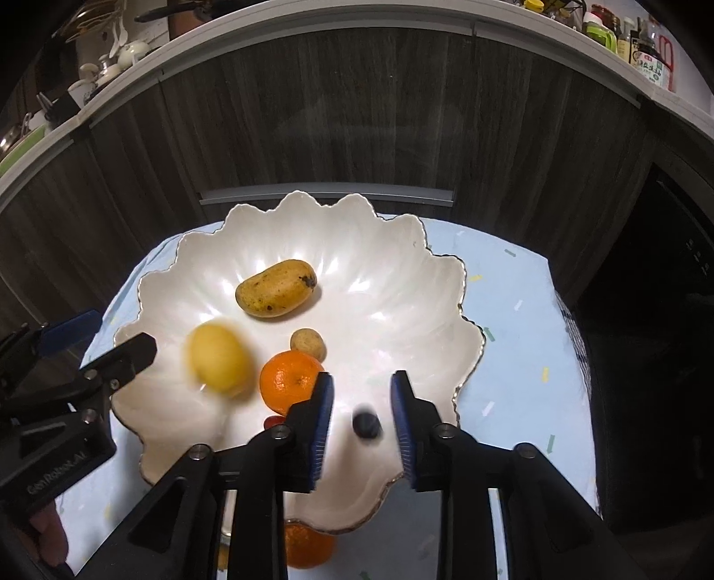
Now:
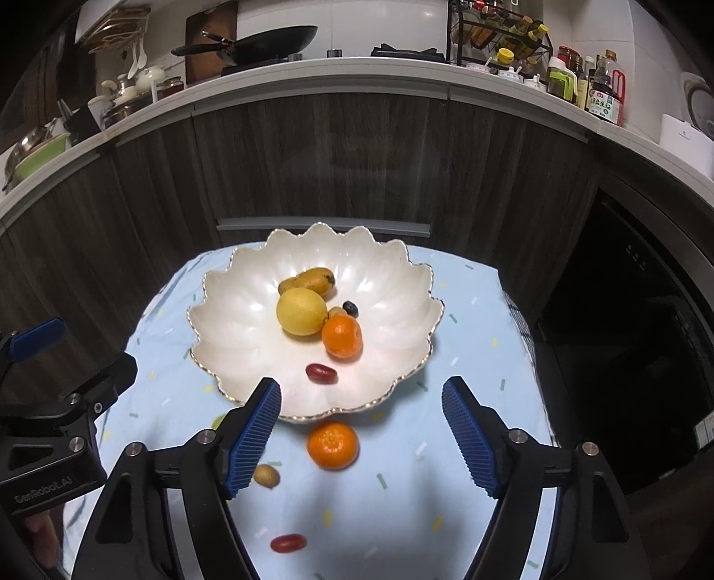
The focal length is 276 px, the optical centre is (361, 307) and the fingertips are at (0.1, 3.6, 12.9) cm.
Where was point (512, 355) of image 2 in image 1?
[568, 396]
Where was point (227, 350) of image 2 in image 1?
[162, 389]
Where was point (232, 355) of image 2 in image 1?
[168, 398]
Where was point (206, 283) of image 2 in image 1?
[142, 291]
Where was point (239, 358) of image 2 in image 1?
[176, 402]
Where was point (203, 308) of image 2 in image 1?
[137, 326]
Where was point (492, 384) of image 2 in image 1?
[538, 443]
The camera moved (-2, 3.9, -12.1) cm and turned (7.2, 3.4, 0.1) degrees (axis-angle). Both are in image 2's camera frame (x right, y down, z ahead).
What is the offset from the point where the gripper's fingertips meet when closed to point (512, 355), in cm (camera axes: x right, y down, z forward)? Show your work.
Same point in image 1: (568, 396)
Lens distortion: too large to triangulate
Estimated depth ≈ 29.7 cm
Right of the camera ≈ 18.6 cm
Down from the camera ≈ 5.9 cm
Offset = (right, down, depth) − fingertips = (18.6, 5.9, 29.7) − (0.1, 3.6, 12.9) = (18.5, 2.3, 16.8) cm
Between the fingers? no
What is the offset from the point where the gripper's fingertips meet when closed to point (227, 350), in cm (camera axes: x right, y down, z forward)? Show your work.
Same point in image 1: (162, 389)
Lens distortion: too large to triangulate
Estimated depth ≈ 28.4 cm
Right of the camera ≈ -15.1 cm
Down from the camera ≈ 4.9 cm
Offset = (right, down, depth) − fingertips = (-15.1, 4.9, 28.4) − (0.1, 3.6, 12.9) = (-15.2, 1.3, 15.5) cm
Between the fingers? no
